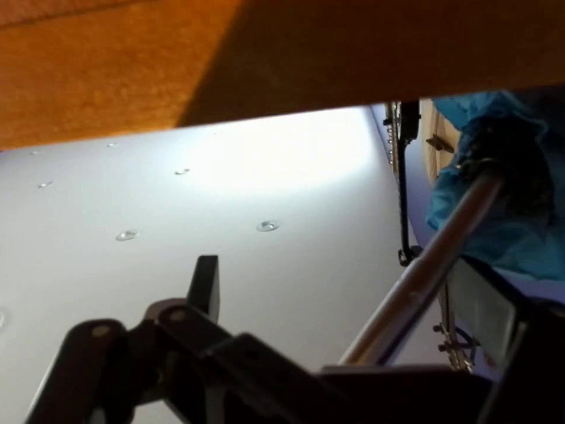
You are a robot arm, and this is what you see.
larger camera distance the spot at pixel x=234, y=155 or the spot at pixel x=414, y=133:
spot at pixel x=234, y=155
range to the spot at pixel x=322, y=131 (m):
3.61
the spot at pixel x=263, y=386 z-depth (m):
0.08
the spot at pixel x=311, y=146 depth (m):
3.32
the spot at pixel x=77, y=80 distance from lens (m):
0.12
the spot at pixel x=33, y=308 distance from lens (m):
1.82
